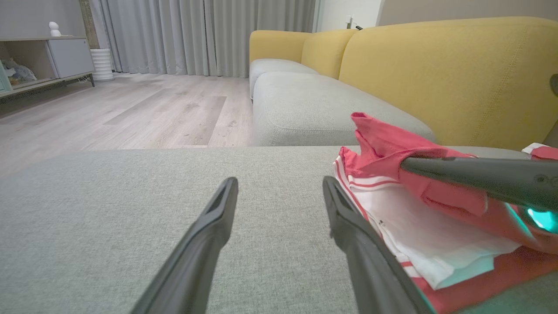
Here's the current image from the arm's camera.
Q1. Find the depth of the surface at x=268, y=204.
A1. about 22.6 centimetres

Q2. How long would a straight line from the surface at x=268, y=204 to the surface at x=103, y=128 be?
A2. about 155.9 centimetres

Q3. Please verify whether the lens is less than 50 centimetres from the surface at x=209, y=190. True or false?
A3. true

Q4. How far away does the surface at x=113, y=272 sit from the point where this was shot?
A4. about 15.3 centimetres

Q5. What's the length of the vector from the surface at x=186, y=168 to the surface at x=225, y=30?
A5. about 349.9 centimetres

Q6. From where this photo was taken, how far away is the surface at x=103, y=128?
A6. about 130.5 centimetres

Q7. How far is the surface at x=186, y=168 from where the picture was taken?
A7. about 28.9 centimetres

